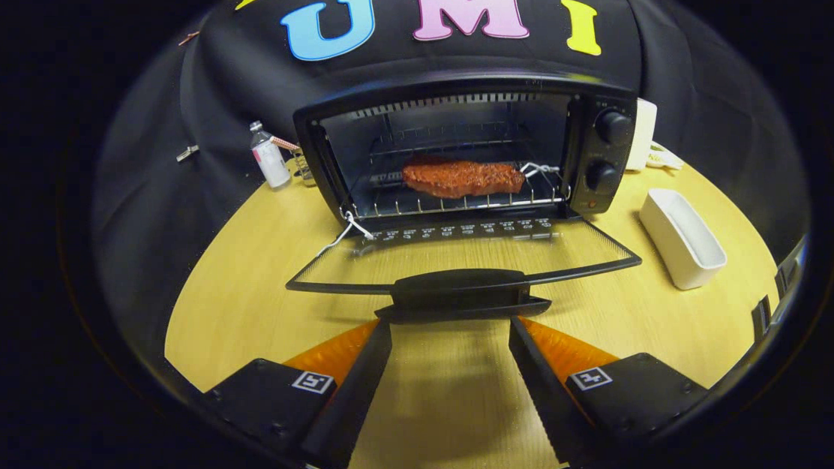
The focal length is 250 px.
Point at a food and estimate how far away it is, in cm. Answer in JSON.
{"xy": [444, 177], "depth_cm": 24.8}
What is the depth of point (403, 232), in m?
0.29
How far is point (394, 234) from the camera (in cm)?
28.9
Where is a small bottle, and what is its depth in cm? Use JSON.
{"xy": [268, 154], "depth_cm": 43.0}
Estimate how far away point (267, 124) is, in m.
0.59
